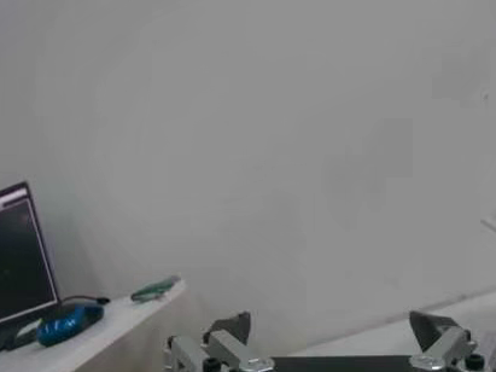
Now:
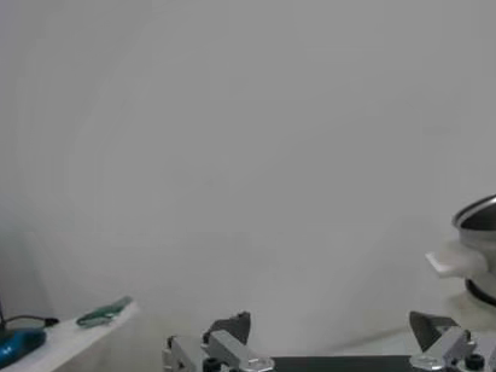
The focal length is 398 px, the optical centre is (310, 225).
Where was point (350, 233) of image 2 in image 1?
[392, 206]
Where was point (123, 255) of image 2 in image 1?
[167, 236]
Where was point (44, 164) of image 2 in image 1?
[88, 150]
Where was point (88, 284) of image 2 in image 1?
[135, 265]
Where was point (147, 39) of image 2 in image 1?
[183, 19]
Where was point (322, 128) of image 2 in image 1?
[361, 100]
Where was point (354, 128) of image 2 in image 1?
[393, 99]
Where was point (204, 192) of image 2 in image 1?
[244, 170]
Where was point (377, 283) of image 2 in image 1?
[420, 256]
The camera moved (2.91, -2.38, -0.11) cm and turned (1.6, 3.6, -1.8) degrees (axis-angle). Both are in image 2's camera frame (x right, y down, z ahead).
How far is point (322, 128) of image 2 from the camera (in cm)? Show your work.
Match in image 1: (361, 100)
Lens distortion: small
Without the rotation = (361, 100) rotated by (-1.6, -3.6, 1.8) degrees = (339, 114)
Shift in x = 339 - 322 = 17 px
Pixels from centre = 339 - 310 = 29 px
Depth = (focal length × move right - pixels from centre × move ahead) / shift = (398 × 2.91 - 29 × (-0.11)) / 17 = (1158.18 - (-3.19)) / 17 = 1161.37 / 17 = 68.3 cm
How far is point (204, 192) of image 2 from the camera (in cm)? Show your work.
Match in image 1: (244, 170)
Lens distortion: small
Without the rotation = (244, 170) rotated by (-1.6, -3.6, 1.8) degrees = (220, 178)
Shift in x = 220 - 204 = 16 px
Pixels from centre = 220 - 310 = -90 px
Depth = (focal length × move right - pixels from centre × move ahead) / shift = (398 × 2.91 - (-90) × (-0.11)) / 16 = (1158.18 - 9.9) / 16 = 1148.28 / 16 = 71.8 cm
